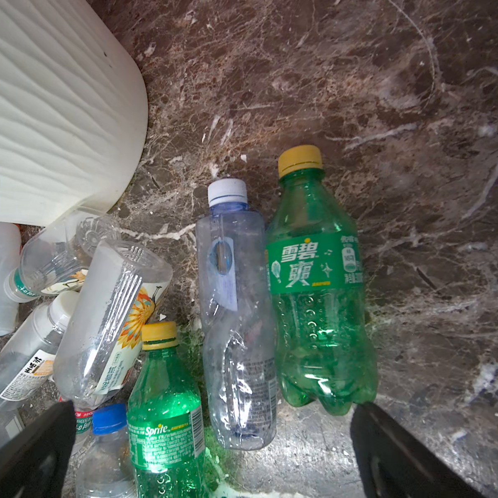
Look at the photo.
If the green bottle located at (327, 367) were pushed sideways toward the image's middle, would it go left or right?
Left
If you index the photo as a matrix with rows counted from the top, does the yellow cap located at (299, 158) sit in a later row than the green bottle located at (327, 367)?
No
